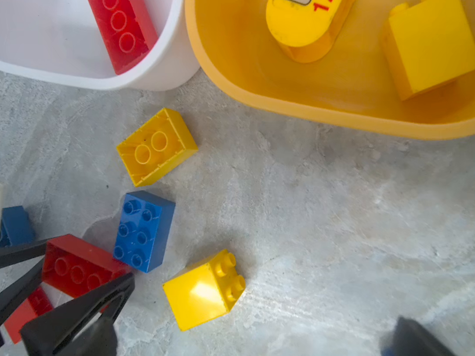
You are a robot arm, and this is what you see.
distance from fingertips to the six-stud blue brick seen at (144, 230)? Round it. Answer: approx 14 cm
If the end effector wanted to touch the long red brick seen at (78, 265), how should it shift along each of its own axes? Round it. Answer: The fingertips will meet the long red brick seen at (78, 265) after a gripper-frame move of 13 cm to the left, 7 cm down and 11 cm forward.
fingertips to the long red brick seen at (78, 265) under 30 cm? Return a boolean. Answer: true
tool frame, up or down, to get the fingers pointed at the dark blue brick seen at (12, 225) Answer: To aim directly at the dark blue brick seen at (12, 225), the end effector must shift, in its own frame, down.
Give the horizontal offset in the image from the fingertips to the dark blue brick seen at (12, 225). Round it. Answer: Probably 20 cm to the left.
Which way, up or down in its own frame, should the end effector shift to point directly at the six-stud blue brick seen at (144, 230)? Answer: You'd move down.
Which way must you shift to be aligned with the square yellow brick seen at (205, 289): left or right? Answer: Left, I think.
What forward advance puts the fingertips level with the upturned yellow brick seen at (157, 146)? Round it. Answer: The upturned yellow brick seen at (157, 146): 13 cm.
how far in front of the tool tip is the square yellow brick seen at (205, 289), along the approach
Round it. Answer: About 7 cm.
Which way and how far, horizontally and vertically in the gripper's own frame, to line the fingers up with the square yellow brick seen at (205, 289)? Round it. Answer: Move 3 cm to the left and 6 cm down.
